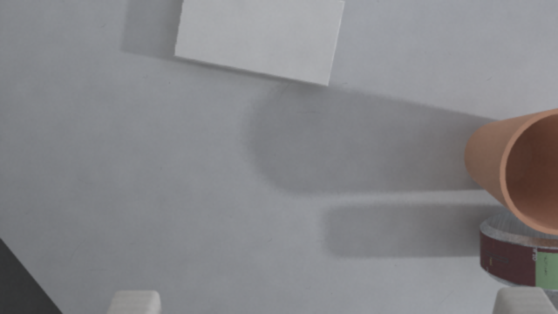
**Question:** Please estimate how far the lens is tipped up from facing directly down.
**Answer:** 6°.

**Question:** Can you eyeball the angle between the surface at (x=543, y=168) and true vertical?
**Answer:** 7°.

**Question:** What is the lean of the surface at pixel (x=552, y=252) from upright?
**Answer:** 68°.

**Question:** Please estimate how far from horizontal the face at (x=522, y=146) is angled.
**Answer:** 0°.

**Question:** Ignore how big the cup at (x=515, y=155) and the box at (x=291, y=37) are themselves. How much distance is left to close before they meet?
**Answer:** 110 millimetres.

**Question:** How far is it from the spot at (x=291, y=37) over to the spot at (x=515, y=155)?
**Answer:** 187 millimetres.

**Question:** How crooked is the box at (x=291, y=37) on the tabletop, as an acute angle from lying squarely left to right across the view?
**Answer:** 11°.

